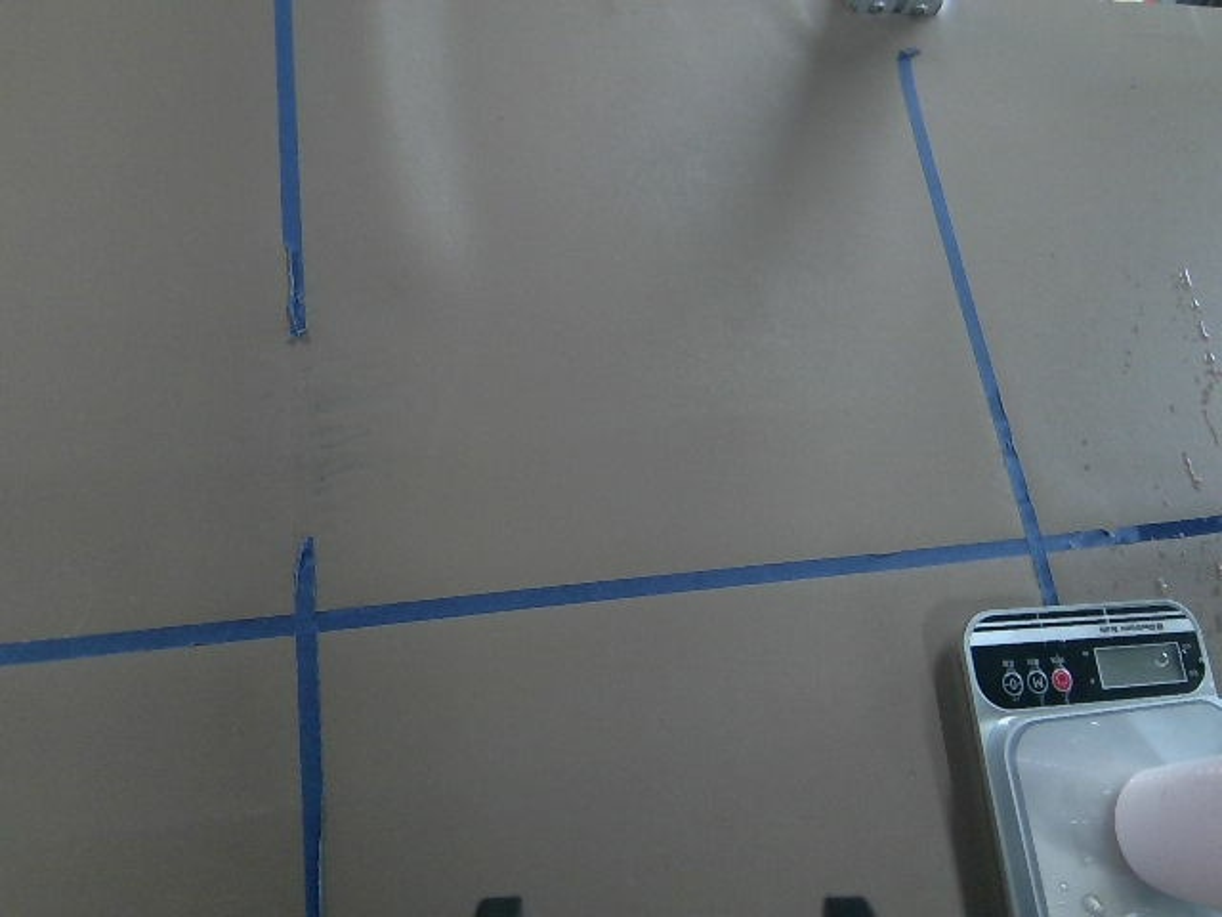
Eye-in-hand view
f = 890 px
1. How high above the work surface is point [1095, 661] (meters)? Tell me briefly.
Its height is 0.020 m.
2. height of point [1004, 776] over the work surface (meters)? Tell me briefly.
It's 0.031 m up.
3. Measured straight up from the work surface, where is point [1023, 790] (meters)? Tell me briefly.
Its height is 0.034 m.
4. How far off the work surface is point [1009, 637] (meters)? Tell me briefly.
It's 0.020 m up.
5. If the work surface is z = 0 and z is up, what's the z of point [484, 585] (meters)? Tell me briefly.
Its height is 0.000 m.
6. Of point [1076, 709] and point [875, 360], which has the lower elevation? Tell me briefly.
Point [875, 360] is lower.
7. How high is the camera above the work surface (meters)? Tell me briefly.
It's 0.445 m up.
